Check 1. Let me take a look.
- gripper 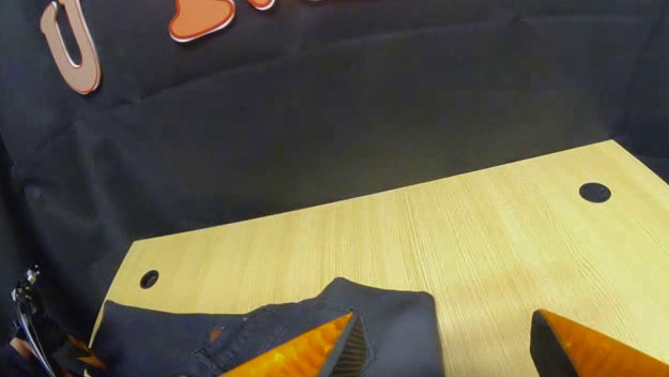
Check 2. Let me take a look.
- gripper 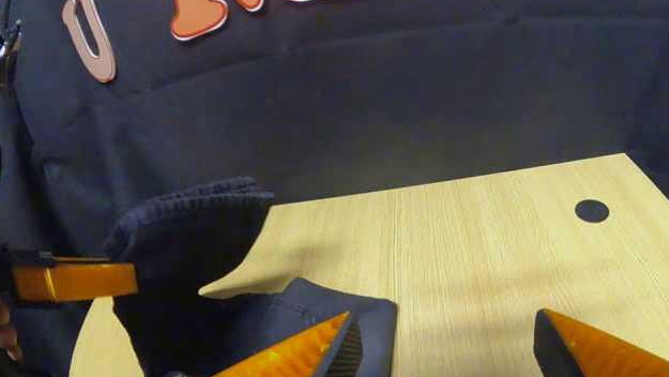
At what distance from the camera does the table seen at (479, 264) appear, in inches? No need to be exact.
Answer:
16 in
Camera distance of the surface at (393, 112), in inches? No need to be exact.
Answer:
19 in
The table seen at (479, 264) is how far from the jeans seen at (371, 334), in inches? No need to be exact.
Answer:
7 in
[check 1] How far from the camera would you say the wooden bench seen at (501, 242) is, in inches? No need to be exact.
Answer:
17 in
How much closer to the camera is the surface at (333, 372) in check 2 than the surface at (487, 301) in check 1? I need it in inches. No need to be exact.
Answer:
9 in
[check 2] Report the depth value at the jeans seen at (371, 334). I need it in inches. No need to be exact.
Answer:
14 in
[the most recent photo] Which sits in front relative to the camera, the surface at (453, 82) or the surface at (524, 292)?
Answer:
the surface at (524, 292)
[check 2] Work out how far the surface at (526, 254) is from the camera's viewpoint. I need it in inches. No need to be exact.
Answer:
15 in
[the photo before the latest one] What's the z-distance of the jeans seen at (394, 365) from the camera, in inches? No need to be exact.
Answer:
12 in
